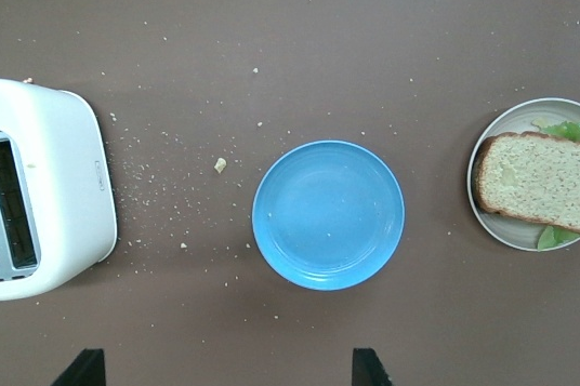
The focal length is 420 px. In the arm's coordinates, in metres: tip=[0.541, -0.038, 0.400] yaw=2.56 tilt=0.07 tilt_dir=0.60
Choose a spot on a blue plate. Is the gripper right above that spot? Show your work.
Blue plate: at (329, 204)
Spot straight below the gripper: (257, 201)
Error right in the image ~ 0.096 m
Error up in the image ~ -0.008 m
Image right, in the arm's axes = (cos(yaw), sin(yaw)) = (cos(2.56), sin(2.56)) = (-0.836, 0.549)
Image up, in the arm's axes = (-sin(yaw), cos(yaw)) = (-0.549, -0.836)
Move = error right * image right + error up * image up = 0.096 * (-0.836, 0.549) + (-0.008) * (-0.549, -0.836) = (-0.076, 0.059) m
Goal = tip + move = (0.541, -0.038) + (-0.076, 0.059) = (0.465, 0.021) m
Distance to move = sqrt((-0.076)**2 + 0.059**2) = 0.096 m
Lined up (within 0.02 m)? 0.096 >= 0.02, so no
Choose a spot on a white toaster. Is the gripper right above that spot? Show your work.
White toaster: at (11, 159)
Spot straight below the gripper: (257, 201)
Error right in the image ~ -0.248 m
Error up in the image ~ 0.066 m
Image right, in the arm's axes = (cos(yaw), sin(yaw)) = (cos(2.56), sin(2.56)) = (-0.836, 0.549)
Image up, in the arm's axes = (-sin(yaw), cos(yaw)) = (-0.549, -0.836)
Move = error right * image right + error up * image up = -0.248 * (-0.836, 0.549) + 0.066 * (-0.549, -0.836) = (0.171, -0.191) m
Goal = tip + move = (0.541, -0.038) + (0.171, -0.191) = (0.712, -0.229) m
Distance to move = sqrt(0.171**2 + (-0.191)**2) = 0.256 m
Lined up (within 0.02 m)? 0.256 >= 0.02, so no
